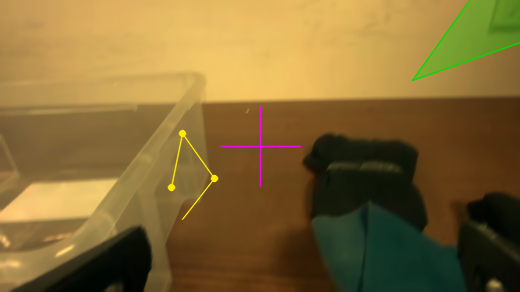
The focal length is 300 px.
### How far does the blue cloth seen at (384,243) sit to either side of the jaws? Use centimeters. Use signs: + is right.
6.7

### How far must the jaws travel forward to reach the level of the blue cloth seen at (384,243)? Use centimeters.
8.8

